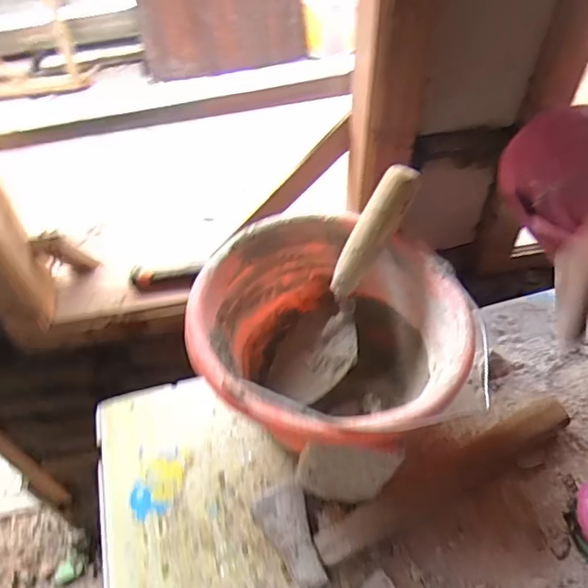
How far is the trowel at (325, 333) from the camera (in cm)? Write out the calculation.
Opposite edges: (419, 172), (280, 394)
Physical size ≈ 25.3 cm
Size in the image = √((419 - 280)² + (394 - 172)²) = 262 px
Focal length ≈ 530 px
Depth = focal length × physical size / size in the image = 530 × 25.3 / 262 = 51.2 cm
